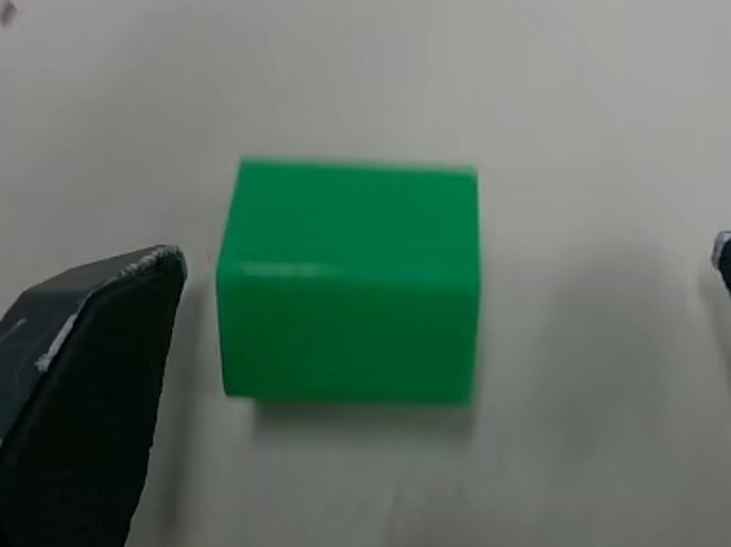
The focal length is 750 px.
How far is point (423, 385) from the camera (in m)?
0.087
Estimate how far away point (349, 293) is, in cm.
8.3
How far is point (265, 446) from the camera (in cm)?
9.5
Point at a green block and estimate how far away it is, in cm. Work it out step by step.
Location: (351, 261)
Opposite edges: (217, 278), (479, 284)
Span in the image = √((479 − 217)² + (284 − 278)²) = 262 px
True span ≈ 2.9 cm
Depth = focal length × true span / span in the image = 750 × 2.9 / 262 = 8.3 cm
